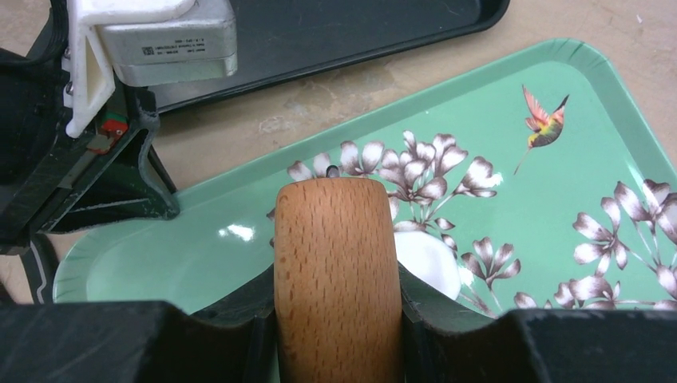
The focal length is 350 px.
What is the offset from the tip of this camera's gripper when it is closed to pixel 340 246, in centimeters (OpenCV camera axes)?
(0.1, -1.4, -6.2)

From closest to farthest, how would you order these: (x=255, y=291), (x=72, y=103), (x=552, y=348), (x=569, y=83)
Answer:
(x=552, y=348) < (x=255, y=291) < (x=72, y=103) < (x=569, y=83)

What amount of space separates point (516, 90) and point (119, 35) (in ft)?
0.928

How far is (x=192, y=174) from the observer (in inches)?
10.44

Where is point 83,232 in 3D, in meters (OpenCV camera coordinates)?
(-0.191, 0.026, 0.251)

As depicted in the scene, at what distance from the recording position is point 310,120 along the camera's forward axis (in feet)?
0.906

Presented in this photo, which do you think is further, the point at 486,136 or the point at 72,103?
the point at 486,136

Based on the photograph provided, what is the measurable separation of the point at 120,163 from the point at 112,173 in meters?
0.016

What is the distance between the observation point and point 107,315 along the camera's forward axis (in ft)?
0.109

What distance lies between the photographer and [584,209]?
275mm

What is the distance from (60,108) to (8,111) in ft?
0.062

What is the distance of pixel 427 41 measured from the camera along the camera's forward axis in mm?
274

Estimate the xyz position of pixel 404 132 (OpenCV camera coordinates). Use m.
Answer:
(0.047, -0.051, 0.277)

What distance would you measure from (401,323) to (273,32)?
275 millimetres

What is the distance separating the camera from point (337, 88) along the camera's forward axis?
281 mm

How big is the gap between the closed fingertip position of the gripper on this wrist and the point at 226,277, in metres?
0.138

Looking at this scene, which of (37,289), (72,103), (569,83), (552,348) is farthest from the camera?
(569,83)

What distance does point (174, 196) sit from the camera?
25.0 cm

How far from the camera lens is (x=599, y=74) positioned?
0.285 m

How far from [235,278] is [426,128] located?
0.187 meters

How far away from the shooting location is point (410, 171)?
0.272 metres

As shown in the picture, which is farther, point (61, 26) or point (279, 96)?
point (279, 96)

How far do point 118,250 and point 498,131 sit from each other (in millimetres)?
307

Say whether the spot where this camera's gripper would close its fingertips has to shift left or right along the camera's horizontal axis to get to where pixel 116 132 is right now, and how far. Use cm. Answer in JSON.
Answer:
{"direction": "left", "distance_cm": 8.9}

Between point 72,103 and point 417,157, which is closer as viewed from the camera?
point 72,103

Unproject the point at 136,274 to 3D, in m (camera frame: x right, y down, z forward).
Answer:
(-0.151, 0.056, 0.249)

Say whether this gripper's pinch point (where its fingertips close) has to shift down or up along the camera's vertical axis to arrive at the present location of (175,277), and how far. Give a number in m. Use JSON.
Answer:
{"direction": "down", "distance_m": 0.033}
